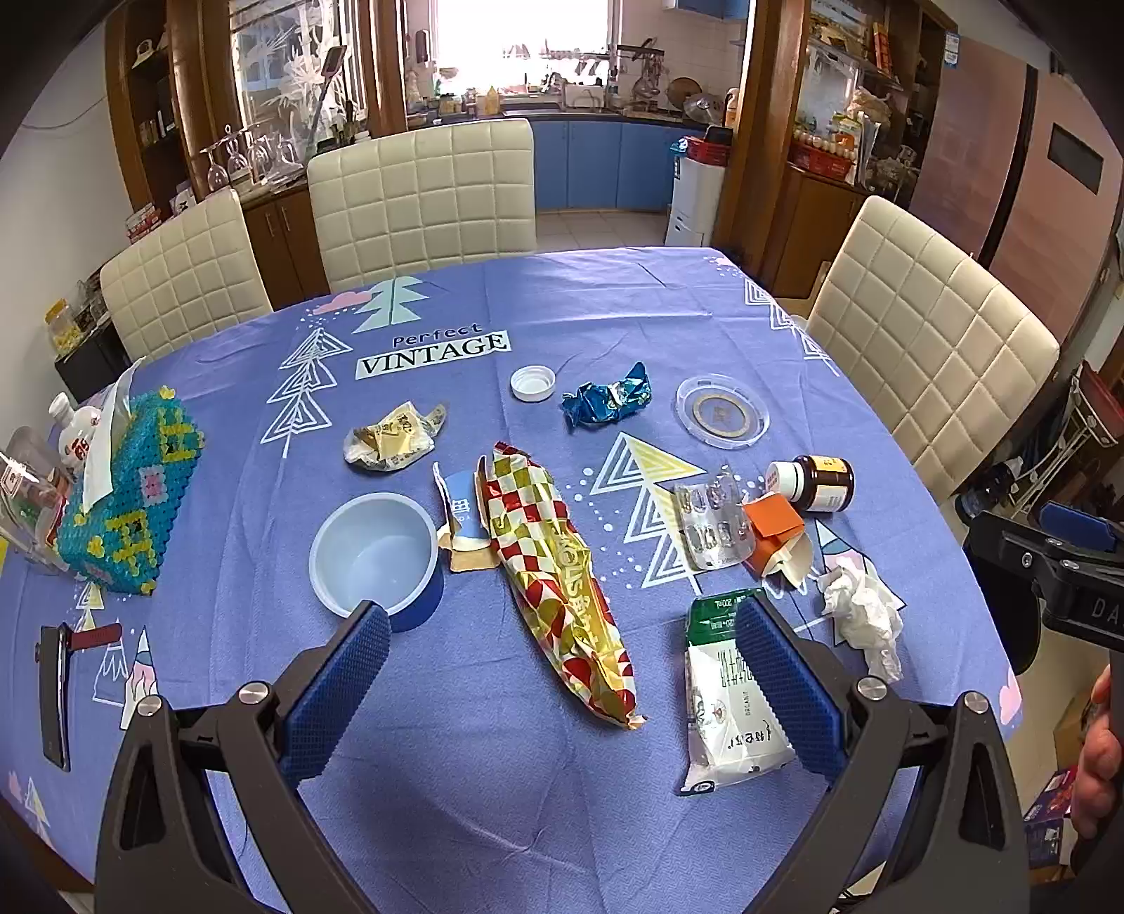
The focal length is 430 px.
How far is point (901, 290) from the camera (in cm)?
44.5
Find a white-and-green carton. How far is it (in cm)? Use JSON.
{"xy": [724, 704], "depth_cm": 21.0}
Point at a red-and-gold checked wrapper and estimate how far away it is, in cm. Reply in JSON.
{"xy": [563, 584], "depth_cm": 26.5}
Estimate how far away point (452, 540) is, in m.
0.279
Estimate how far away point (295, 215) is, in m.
1.012
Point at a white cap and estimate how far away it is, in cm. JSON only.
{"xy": [532, 384], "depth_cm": 39.1}
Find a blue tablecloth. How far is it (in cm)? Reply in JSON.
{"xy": [492, 760], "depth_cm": 21.3}
